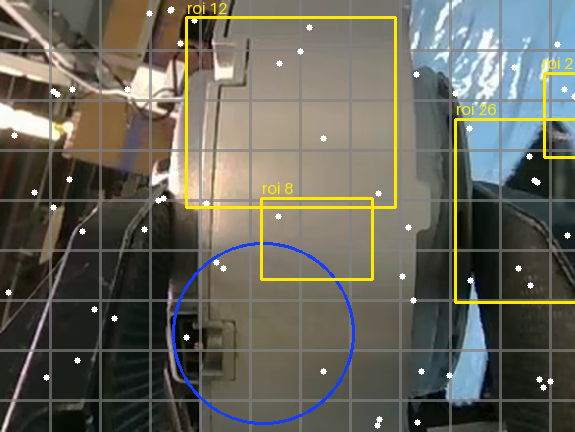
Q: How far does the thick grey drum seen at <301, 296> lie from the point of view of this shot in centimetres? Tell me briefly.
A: It's 8.8 cm away.
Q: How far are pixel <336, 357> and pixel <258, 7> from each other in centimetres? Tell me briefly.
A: 5.4 cm or so.
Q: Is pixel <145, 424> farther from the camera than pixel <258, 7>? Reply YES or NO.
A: NO
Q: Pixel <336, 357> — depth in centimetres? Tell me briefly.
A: 9.0 cm.
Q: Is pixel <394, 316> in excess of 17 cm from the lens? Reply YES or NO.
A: NO
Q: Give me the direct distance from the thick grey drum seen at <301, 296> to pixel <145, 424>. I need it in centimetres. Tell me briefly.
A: They're about 2.4 cm apart.
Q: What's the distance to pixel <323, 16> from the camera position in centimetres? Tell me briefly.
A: Pixel <323, 16> sits about 10.3 cm away.
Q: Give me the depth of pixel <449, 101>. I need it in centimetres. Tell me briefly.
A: Estimated at 10.6 cm.
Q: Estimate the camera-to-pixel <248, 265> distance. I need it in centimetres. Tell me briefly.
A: Maybe 8.8 cm.
